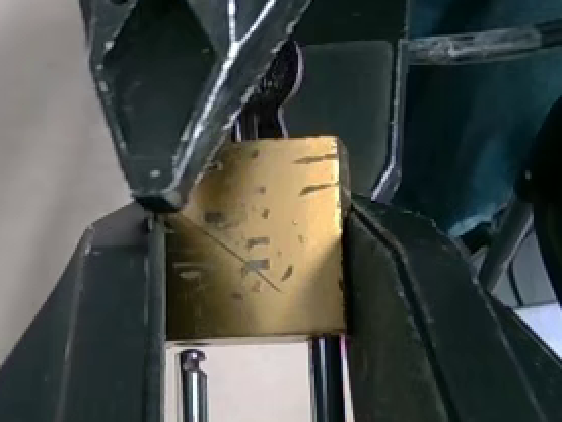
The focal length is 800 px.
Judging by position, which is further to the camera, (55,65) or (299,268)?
(55,65)

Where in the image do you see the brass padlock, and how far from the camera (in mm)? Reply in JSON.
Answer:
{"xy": [258, 242], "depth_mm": 90}

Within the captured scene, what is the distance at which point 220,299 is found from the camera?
89mm

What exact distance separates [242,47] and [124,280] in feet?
0.091

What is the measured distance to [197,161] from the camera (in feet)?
0.294

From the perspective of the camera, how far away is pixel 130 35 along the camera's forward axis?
0.086 m

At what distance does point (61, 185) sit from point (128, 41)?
0.594ft

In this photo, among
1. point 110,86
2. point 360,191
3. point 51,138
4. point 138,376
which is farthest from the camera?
point 51,138

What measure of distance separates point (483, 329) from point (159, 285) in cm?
2.9

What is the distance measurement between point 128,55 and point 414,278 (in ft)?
0.126

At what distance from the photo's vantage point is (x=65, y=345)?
0.069m

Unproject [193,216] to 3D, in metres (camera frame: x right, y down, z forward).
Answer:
(-0.010, 0.001, 0.089)

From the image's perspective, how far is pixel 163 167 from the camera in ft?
0.288

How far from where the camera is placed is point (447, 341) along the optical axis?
2.79 inches

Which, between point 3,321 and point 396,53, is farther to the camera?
point 3,321

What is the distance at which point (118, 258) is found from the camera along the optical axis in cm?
7.8

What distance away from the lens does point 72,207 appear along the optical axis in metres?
0.255

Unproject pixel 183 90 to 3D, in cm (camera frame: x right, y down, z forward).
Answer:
(-1.1, -1.3, 8.7)
